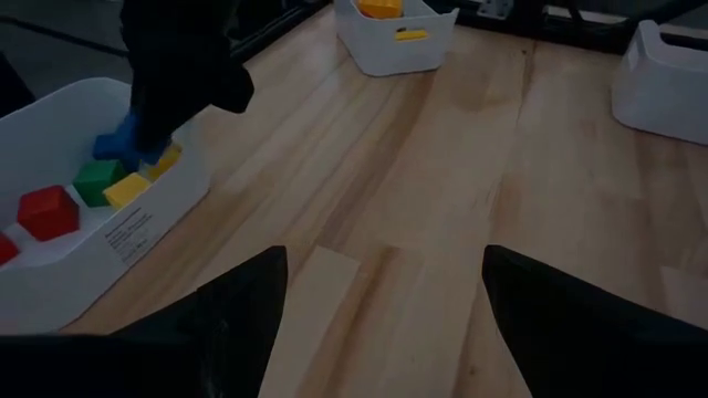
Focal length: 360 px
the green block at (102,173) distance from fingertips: 12 inches
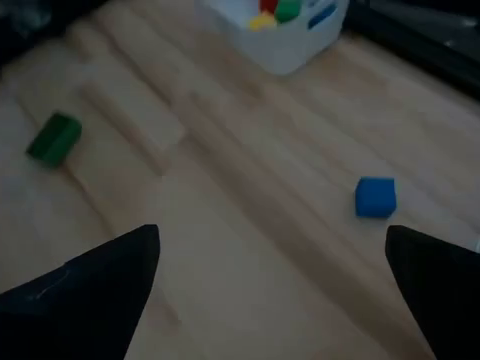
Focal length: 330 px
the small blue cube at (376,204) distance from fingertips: 8 inches
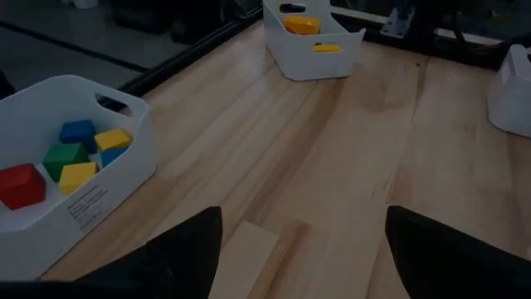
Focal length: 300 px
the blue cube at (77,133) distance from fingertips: 13 inches
